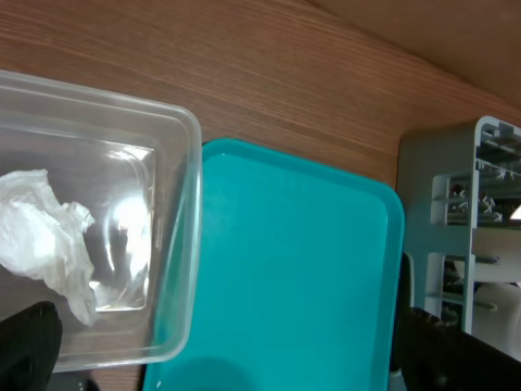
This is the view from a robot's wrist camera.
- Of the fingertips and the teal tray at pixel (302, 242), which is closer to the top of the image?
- The teal tray at pixel (302, 242) is closer to the top edge than the fingertips.
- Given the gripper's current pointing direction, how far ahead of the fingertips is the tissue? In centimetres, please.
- The tissue: 15.2cm.
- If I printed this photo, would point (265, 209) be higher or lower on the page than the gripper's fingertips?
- Point (265, 209) is higher in the photo.
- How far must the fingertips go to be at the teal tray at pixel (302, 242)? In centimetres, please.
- 33.4cm from the fingertips.
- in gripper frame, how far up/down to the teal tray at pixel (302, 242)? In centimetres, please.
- It's 16.0cm down.
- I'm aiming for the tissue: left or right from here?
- I'd say left.
